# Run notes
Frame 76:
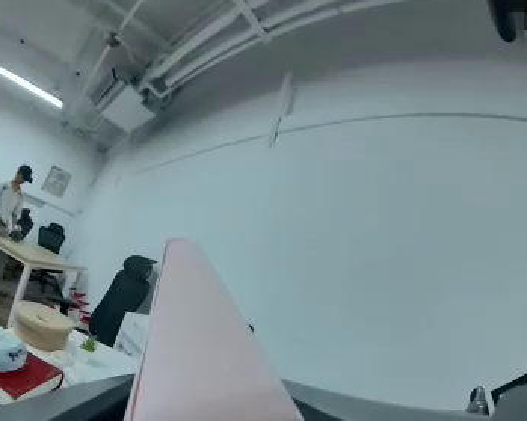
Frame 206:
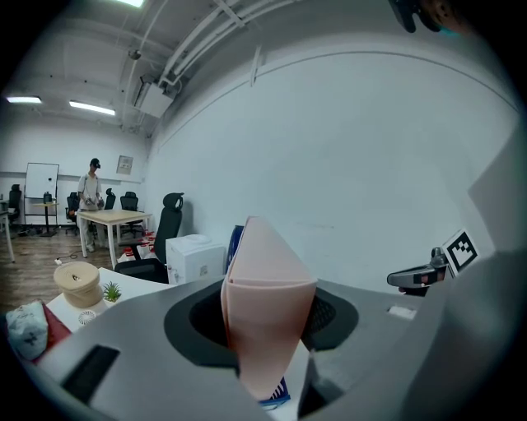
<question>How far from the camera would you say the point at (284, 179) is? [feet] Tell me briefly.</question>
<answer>The point at (284, 179) sits about 2 ft away.</answer>
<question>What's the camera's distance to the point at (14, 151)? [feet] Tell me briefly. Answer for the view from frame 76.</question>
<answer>9 ft, roughly.</answer>
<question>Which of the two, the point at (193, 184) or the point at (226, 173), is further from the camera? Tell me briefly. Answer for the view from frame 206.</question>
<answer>The point at (193, 184), by depth.</answer>
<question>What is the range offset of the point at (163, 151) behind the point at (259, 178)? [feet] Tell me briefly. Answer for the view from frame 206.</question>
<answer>The point at (163, 151) sits 4 ft further back.</answer>
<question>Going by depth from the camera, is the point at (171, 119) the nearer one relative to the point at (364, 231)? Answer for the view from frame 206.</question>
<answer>no</answer>
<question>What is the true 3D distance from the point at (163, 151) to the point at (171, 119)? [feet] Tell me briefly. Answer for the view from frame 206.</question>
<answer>Looks like 3 ft.</answer>
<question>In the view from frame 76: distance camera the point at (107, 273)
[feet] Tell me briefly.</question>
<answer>About 6 ft from the camera.</answer>
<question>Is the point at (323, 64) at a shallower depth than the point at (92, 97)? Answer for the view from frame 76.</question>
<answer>yes</answer>
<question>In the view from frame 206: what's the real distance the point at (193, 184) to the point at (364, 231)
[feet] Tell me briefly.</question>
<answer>roughly 4 ft</answer>
